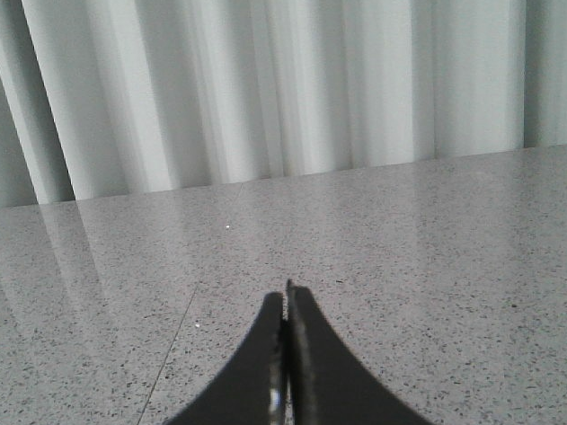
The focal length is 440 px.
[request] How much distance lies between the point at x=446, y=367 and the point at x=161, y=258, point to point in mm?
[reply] 297 millimeters.
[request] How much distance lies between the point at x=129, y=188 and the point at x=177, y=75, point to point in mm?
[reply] 209 millimeters.
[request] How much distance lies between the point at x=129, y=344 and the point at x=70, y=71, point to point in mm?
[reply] 512 millimeters.
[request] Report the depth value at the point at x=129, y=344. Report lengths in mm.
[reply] 319 millimeters.
